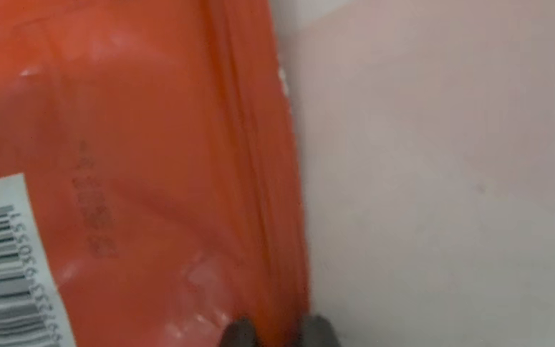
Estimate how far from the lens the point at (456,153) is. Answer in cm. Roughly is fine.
About 9 centimetres.
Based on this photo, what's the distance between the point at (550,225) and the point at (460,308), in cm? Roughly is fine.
About 2 centimetres.
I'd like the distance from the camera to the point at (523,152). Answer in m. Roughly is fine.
About 0.08 metres.
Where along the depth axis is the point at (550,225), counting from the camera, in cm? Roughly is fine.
About 8 centimetres.
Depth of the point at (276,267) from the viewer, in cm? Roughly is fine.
About 10 centimetres.
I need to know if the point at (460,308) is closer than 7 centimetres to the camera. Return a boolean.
False
